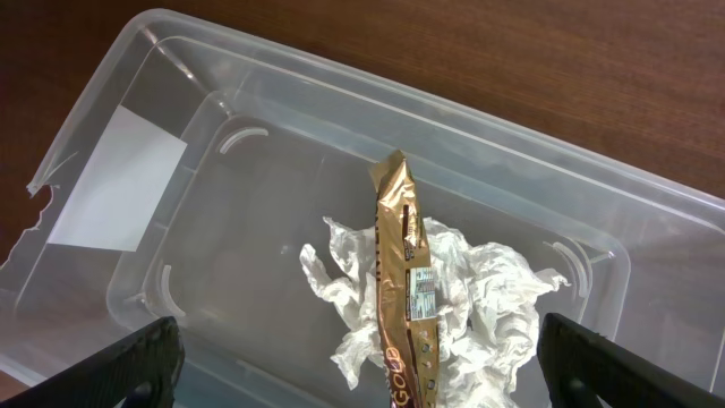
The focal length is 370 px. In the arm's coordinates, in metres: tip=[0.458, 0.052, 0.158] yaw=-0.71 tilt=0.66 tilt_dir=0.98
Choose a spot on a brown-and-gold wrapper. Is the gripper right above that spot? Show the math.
Brown-and-gold wrapper: at (403, 273)
Spot straight below the gripper: (379, 305)
Error right in the image ≈ 0.014 m
Error up in the image ≈ 0.019 m
Image right, in the arm's axes = (cos(yaw), sin(yaw)) = (cos(-0.71), sin(-0.71)) = (0.758, -0.652)
Image up, in the arm's axes = (-sin(yaw), cos(yaw)) = (0.652, 0.758)
Move = error right · image right + error up · image up = 0.014 · (0.758, -0.652) + 0.019 · (0.652, 0.758) = (0.023, 0.005) m
New position = tip + move = (0.458, 0.052) + (0.023, 0.005) = (0.481, 0.057) m
Length of the move = √(0.023² + 0.005²) = 0.024 m
Lined up (within 0.02 m)? 0.024 ≥ 0.02, so no
